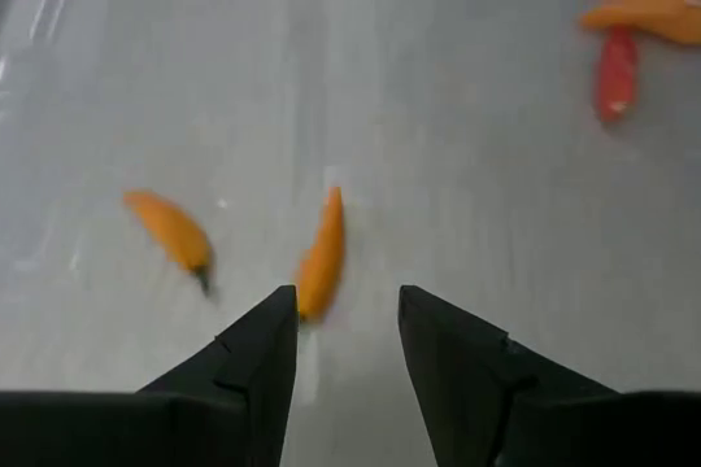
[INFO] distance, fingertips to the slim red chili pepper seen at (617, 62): 18 cm
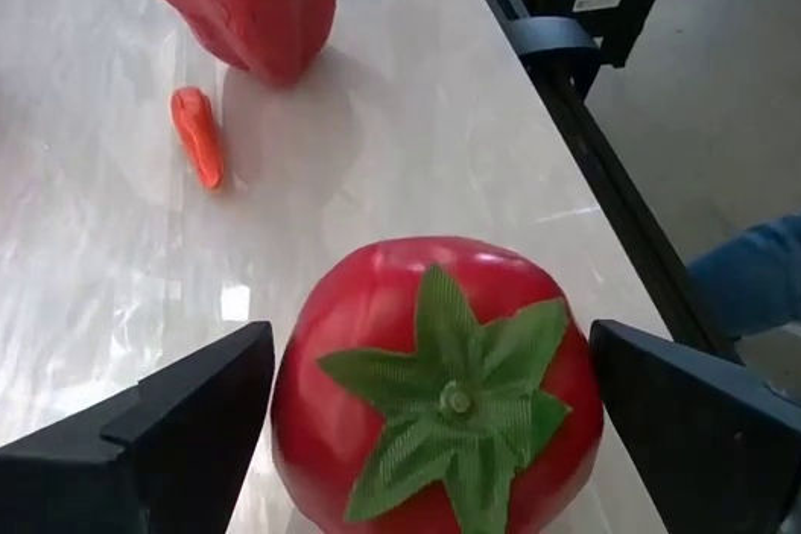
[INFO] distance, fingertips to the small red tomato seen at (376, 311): 3 cm
